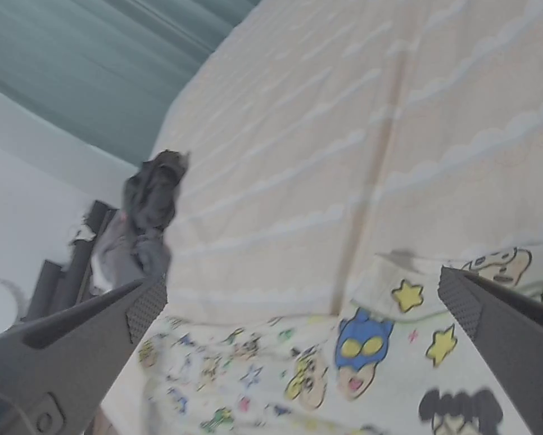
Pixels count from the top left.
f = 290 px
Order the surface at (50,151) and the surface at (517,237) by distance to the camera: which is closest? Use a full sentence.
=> In this photo, of the surface at (50,151) and the surface at (517,237), the one closer to the camera is the surface at (517,237).
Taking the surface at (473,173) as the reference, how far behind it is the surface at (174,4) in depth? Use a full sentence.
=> In this image, the surface at (174,4) is behind the surface at (473,173) by roughly 1080 mm.
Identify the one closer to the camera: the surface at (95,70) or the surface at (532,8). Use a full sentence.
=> Comparing the surface at (95,70) and the surface at (532,8), the smaller distance from the camera belongs to the surface at (532,8).
